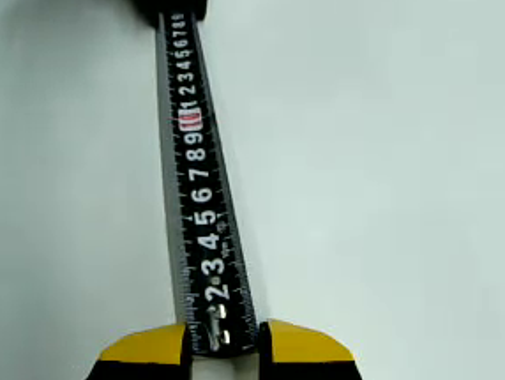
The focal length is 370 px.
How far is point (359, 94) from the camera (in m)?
0.18
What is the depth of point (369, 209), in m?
0.15
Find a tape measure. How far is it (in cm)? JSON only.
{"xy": [219, 317], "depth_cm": 11.7}
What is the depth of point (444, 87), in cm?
18.6
